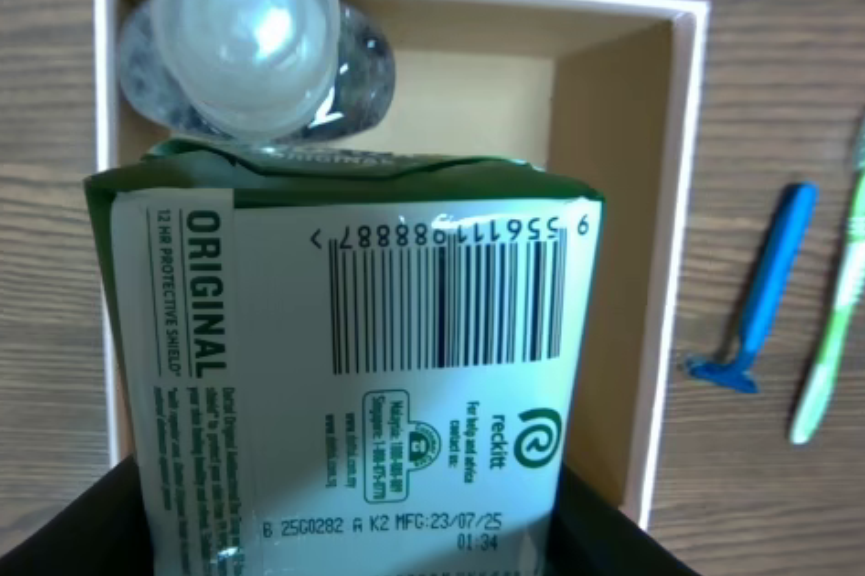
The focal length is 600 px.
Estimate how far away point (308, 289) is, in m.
0.06
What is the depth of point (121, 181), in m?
0.06
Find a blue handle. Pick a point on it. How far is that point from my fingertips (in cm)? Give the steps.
Where the fingertips would meet: pixel (351, 466), depth ≈ 9.5 cm
Blue handle: pixel (796, 211), depth ≈ 30.3 cm
Ahead = object depth - fingertip depth = 30.3 - 9.5 = 20.8 cm
Right of the fingertips ≈ 22.7 cm
Down from the fingertips ≈ -5.7 cm
Total distance = √(ahead² + right² + down²) = √(20.8² + 22.7² + (-5.7)²) = 31.3 cm
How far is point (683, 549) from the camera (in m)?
0.34
